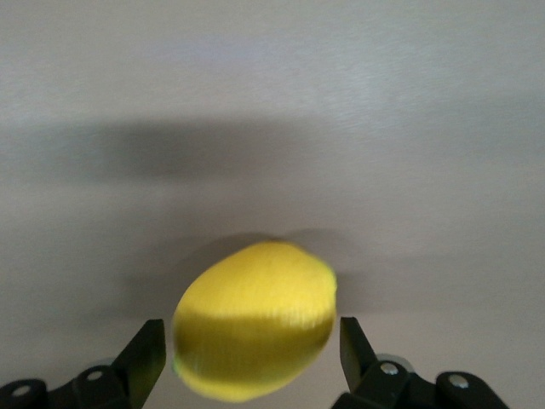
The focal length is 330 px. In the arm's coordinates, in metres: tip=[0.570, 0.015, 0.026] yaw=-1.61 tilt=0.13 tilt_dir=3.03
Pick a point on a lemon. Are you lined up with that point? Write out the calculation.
Lemon: at (254, 331)
Where the gripper would land: (252, 325)
Error right in the picture ≈ 0.002 m
Error up in the picture ≈ 0.013 m
Picture right, in the arm's axes = (cos(yaw), sin(yaw)) = (cos(-1.61), sin(-1.61)) = (-0.039, -0.999)
Picture up, in the arm's axes = (-sin(yaw), cos(yaw)) = (0.999, -0.039)
Move = error right × picture right + error up × picture up = 0.002 × (-0.039, -0.999) + 0.013 × (0.999, -0.039) = (0.013, -0.003) m
New position = tip + move = (0.570, 0.015) + (0.013, -0.003) = (0.583, 0.012) m
Length of the move = √(0.013² + (-0.003)²) = 0.013 m
Lined up (within 0.02 m)? 0.013 < 0.02, so yes
